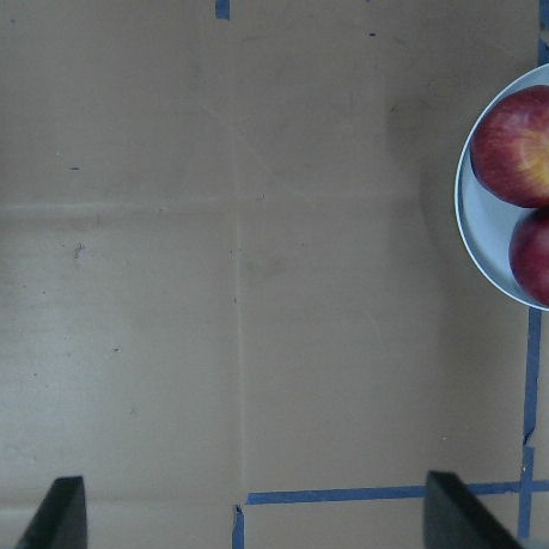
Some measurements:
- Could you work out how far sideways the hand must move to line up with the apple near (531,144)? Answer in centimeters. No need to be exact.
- 19 cm to the right or so.
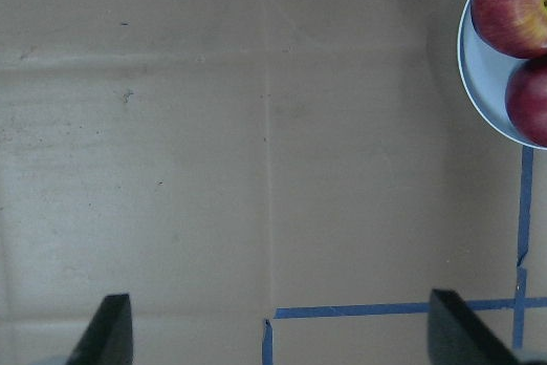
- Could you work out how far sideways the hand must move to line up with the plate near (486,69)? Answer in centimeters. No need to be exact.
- 20 cm to the right or so.
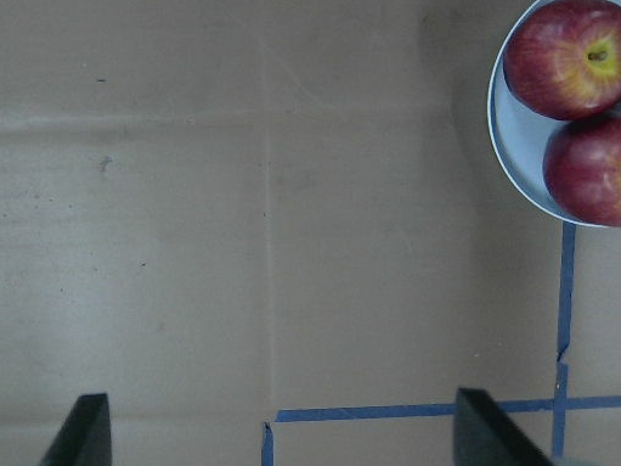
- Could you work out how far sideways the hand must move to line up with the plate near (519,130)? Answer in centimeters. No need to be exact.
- 19 cm to the right or so.
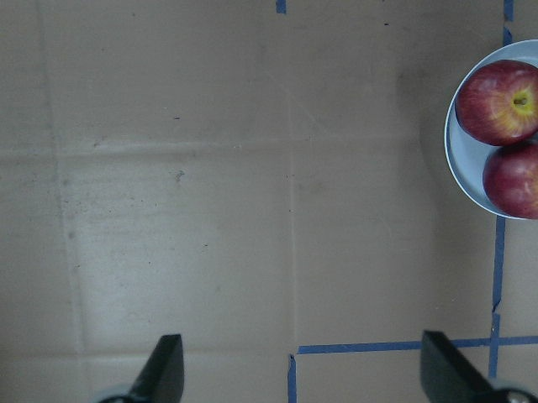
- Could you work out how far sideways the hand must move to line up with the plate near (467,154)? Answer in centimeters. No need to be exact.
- 20 cm to the right or so.
